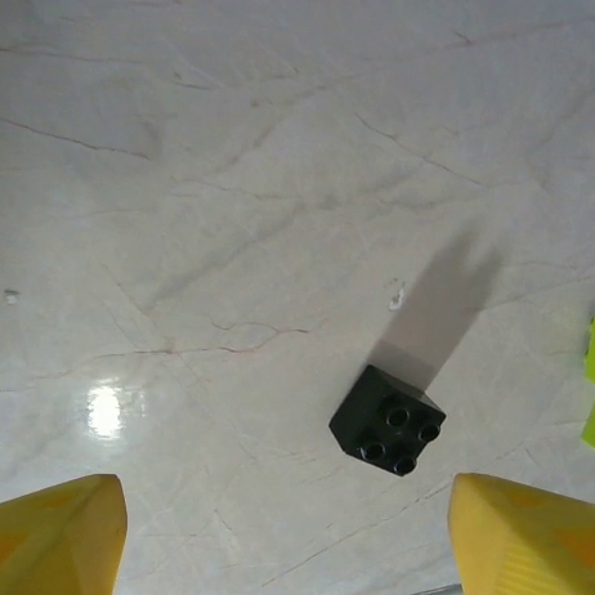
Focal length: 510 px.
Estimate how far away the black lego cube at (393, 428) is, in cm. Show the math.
True span ≈ 3.5 cm
Edges: (346, 397), (423, 448)
Apparent span = √((423 − 346)² + (448 − 397)²) = 92 px
Depth = focal length × true span / apparent span = 510 × 3.5 / 92 = 19.4 cm
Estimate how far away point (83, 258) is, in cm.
16.4
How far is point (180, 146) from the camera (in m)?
0.159
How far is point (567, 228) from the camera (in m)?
0.204
